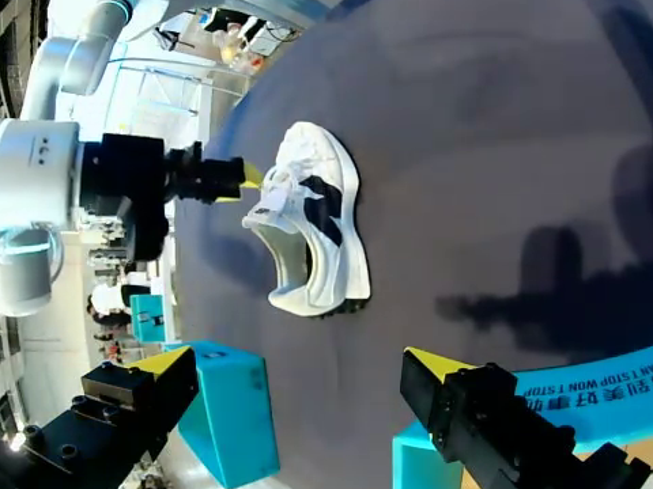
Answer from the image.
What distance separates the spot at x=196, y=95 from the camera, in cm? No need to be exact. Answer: 303
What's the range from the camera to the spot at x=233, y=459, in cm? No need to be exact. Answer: 44
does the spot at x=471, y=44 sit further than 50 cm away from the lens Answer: No.
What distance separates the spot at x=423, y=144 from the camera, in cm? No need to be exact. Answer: 32
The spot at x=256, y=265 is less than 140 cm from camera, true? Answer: Yes.
